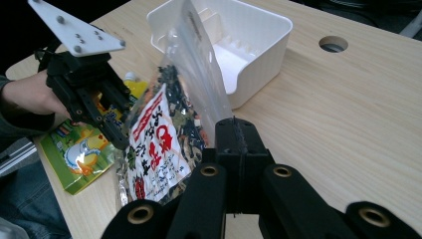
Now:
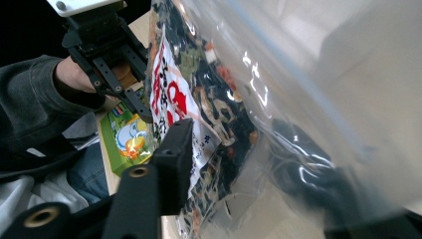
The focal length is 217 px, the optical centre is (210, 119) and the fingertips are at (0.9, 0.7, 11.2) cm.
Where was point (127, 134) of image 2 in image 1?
[78, 153]
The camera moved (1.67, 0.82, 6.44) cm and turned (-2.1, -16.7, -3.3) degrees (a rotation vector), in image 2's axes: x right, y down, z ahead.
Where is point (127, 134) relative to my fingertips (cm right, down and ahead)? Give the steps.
Match in image 1: (78, 153)
Lens distortion: small, but there's too little parallax to triangulate reliably
Depth: about 30.6 cm
Right of the camera = (x - centre x) * depth / focal length = (127 - 210) * 30.6 / 217 = -11.7 cm
Down from the camera = (y - centre y) * depth / focal length = (134 - 119) * 30.6 / 217 = 2.1 cm
From the fingertips = (right, down, depth) - fingertips = (-11.7, 2.1, 30.6) - (0.9, 0.7, 11.2) = (-12.6, 1.4, 19.4) cm
Is that point where the fingertips would close? no
